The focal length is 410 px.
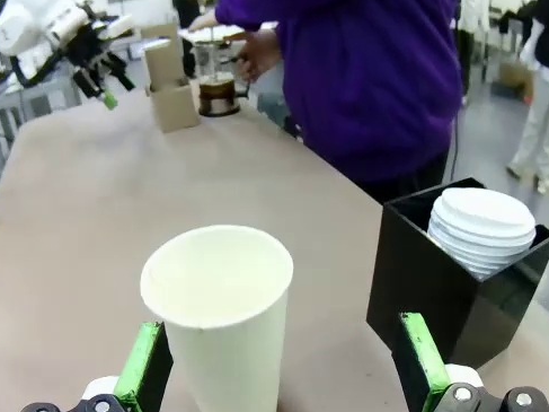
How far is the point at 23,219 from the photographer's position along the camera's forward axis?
1.947 feet

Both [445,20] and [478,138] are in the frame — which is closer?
[445,20]

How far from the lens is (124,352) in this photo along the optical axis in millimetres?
374

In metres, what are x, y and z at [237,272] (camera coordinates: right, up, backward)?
(-0.025, -0.046, -0.279)

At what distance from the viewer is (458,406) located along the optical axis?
0.272 ft

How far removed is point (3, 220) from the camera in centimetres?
59.3

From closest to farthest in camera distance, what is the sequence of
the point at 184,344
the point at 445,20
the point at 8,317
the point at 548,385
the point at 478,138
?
1. the point at 184,344
2. the point at 548,385
3. the point at 8,317
4. the point at 445,20
5. the point at 478,138

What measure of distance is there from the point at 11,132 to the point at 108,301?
2485 millimetres

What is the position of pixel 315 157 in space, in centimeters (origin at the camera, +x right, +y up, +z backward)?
(7.2, 8.6, -72.2)

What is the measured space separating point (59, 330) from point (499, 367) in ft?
1.525

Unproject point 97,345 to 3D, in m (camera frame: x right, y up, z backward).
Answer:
(-0.182, -0.143, -0.380)

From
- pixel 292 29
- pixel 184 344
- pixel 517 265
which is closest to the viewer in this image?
pixel 184 344

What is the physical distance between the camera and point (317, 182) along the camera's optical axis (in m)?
0.645

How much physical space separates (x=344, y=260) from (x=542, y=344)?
255 millimetres

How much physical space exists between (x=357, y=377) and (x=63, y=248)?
1.393 ft

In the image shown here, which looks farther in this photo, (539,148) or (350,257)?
(539,148)

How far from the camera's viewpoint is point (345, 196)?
0.607 meters

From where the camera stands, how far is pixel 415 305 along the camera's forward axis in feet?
1.040

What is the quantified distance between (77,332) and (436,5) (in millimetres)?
667

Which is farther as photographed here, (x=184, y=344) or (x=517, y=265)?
(x=517, y=265)

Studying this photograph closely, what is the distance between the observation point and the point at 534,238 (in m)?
0.300

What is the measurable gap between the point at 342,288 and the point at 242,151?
0.386 m

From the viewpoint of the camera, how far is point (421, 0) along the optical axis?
21.54 inches
